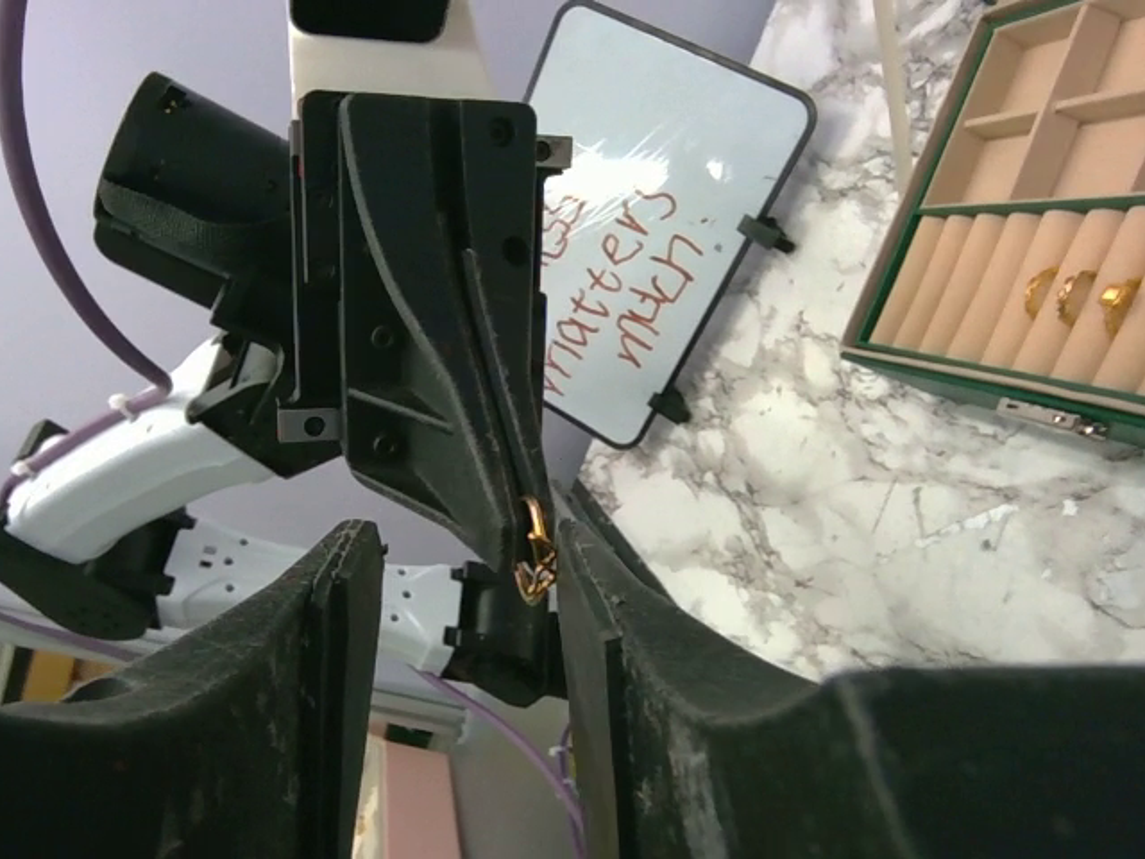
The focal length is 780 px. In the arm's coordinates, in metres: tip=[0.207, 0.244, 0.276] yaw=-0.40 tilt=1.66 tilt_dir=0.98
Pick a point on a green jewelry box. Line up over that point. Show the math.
Green jewelry box: at (1051, 308)
Going straight down, the gripper lands at: (525, 551)
Error right in the image: about 0.060 m
Error up in the image: about 0.144 m
Image right, in the arm's axes = (cos(yaw), sin(yaw)) = (cos(-0.40), sin(-0.40)) = (0.921, -0.389)
Image up, in the arm's axes = (-sin(yaw), cos(yaw)) = (0.389, 0.921)
Move = error right * image right + error up * image up = 0.060 * (0.921, -0.389) + 0.144 * (0.389, 0.921) = (0.111, 0.109) m
Goal = tip + move = (0.207, 0.244) + (0.111, 0.109) = (0.318, 0.353) m
Distance to move = sqrt(0.111^2 + 0.109^2) = 0.156 m
Already lined up (within 0.02 m)? 0.156 >= 0.02, so no
